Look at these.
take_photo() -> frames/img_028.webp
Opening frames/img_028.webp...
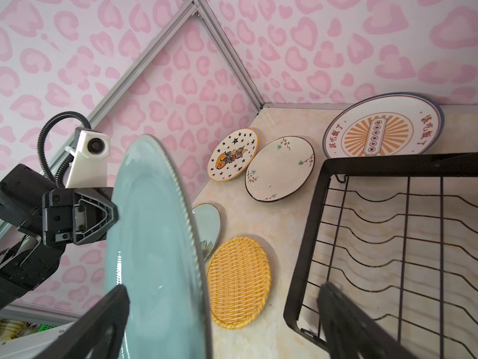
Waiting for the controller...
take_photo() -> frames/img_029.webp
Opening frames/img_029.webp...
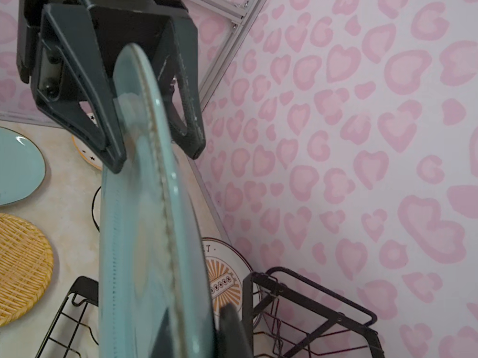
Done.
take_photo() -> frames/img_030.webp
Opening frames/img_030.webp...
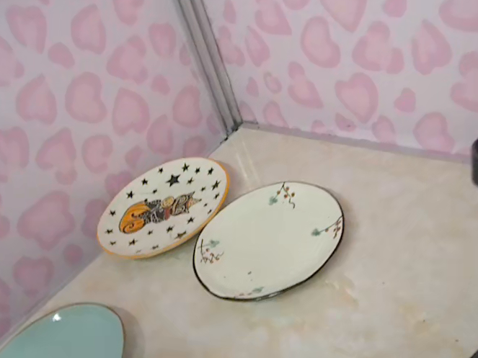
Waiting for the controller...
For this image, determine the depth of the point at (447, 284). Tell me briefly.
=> About 47.9 centimeters from the camera.
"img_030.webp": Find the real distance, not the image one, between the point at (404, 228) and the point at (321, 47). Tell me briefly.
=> Just about 29.3 centimeters.
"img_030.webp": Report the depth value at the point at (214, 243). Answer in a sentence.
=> It's 64.7 centimeters away.
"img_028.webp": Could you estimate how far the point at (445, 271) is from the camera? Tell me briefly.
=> Approximately 28.1 centimeters.
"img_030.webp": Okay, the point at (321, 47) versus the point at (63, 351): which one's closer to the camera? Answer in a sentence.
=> Pretty sure it's the point at (63, 351).
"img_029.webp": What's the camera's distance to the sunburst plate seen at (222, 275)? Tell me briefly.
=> 73.0 centimeters or so.
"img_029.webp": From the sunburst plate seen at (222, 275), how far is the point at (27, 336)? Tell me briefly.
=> Straight line: 38.4 centimeters.
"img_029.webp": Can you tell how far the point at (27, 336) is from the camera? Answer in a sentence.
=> It's 45.2 centimeters away.
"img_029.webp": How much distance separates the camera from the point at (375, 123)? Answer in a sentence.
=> I'd say 59.9 centimeters.
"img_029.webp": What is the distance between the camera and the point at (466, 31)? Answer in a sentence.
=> It's roughly 51.0 centimeters from the lens.
